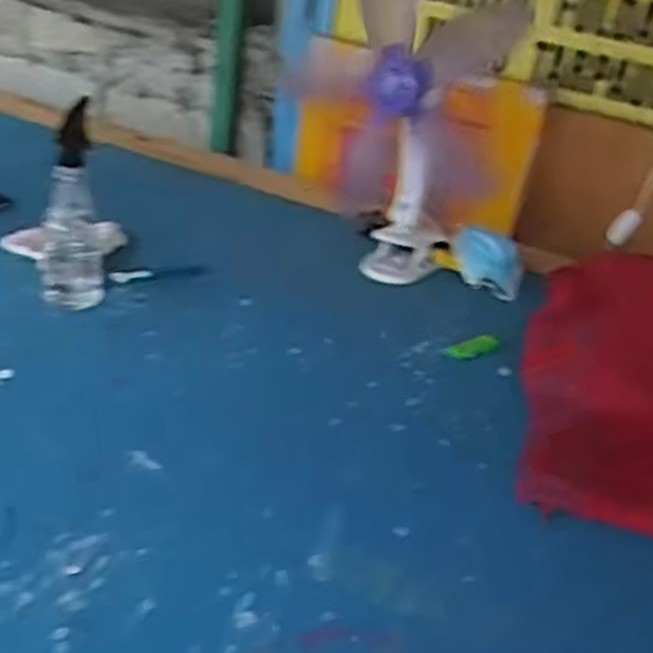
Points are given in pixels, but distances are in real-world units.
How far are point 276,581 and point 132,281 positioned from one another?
0.545m

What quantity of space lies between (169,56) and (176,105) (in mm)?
97

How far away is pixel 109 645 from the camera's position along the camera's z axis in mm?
678

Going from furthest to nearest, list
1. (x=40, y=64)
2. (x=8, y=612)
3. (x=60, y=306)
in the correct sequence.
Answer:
(x=40, y=64), (x=60, y=306), (x=8, y=612)

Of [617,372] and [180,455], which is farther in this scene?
[617,372]

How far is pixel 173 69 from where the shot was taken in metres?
1.787

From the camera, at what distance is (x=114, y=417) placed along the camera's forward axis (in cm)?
91.4

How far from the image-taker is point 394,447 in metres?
0.939

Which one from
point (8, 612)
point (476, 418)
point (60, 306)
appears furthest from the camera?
point (60, 306)

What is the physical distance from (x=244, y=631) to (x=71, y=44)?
1.459 metres

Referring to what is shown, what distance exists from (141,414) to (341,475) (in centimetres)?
21.6

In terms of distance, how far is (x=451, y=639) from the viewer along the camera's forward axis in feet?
2.394

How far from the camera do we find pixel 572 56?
1.393 m

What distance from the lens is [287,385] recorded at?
3.313 feet

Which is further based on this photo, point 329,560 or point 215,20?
point 215,20

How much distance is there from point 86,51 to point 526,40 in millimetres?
904

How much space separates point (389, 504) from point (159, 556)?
0.229 m

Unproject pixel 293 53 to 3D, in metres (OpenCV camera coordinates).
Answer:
(-0.060, -0.499, 1.639)

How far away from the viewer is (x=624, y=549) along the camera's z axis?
32.26 inches

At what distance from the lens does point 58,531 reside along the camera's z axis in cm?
77.6

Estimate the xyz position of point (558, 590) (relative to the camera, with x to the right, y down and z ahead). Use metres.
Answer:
(0.201, 0.229, 0.777)

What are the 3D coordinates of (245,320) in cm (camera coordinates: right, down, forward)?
(-10.2, -0.8, 112.4)

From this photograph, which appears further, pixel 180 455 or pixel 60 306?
pixel 60 306
